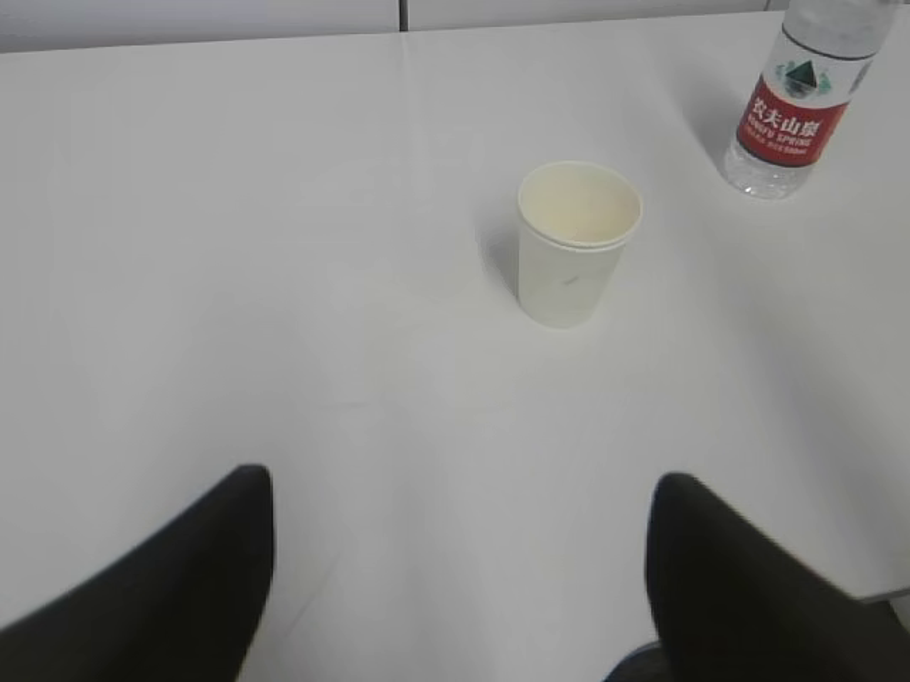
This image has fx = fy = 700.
* **the bottle near 829,41 lateral displacement from the jaws:** right: 0.224m
* **the cup near 579,209 distance (gripper tips):** 0.328m
* **wrist cam up-down from the tool axis to the bottle near 829,41:** up: 0.075m
